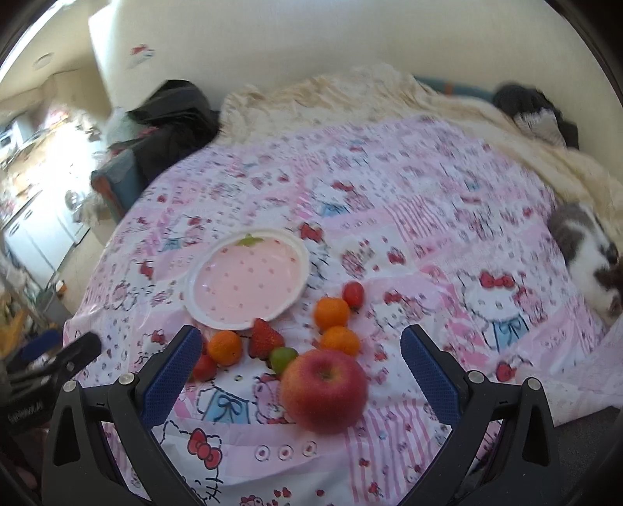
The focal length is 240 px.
> Between the pink strawberry-pattern bowl at (246, 280) and the red apple at (324, 390), which is nearer the lens? Answer in a sentence.
For the red apple at (324, 390) versus the pink strawberry-pattern bowl at (246, 280), closer to the camera is the red apple.
> Find the distance between point (249, 183) and the camera. Answer in a sentence.
Along the camera's viewing axis, point (249, 183) is 22.6 inches out.
> Tell me the distance between the camera and the green fruit at (282, 359). Answer in a sentence.
Relative to the camera, the green fruit at (282, 359) sits at a depth of 9.1 inches.
> Verify: point (487, 212) has smaller depth from the camera than point (314, 459).
No
> How distant is the red apple at (324, 390) from the pink strawberry-pattern bowl at (246, 280)? Answer in a sentence.
In the real scene, the pink strawberry-pattern bowl at (246, 280) and the red apple at (324, 390) are separated by 9.3 inches, point to point.
